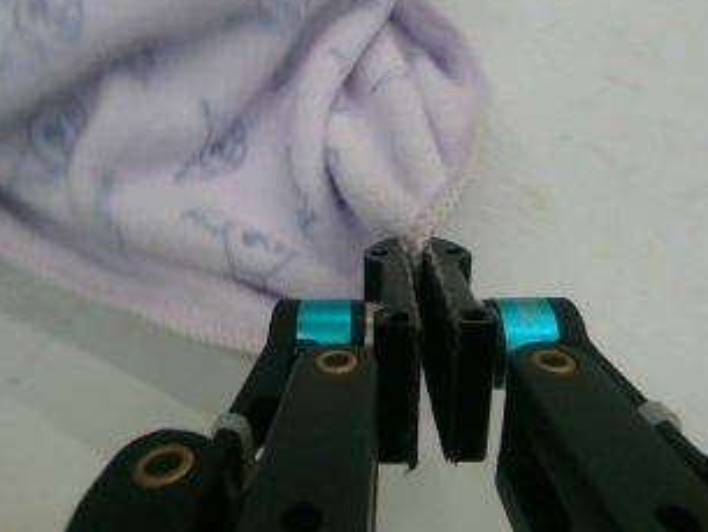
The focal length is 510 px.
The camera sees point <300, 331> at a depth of 8.5 centimeters.
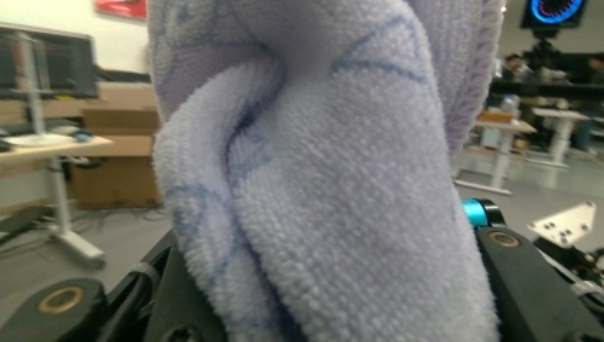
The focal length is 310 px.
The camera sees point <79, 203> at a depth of 213.2 centimeters.
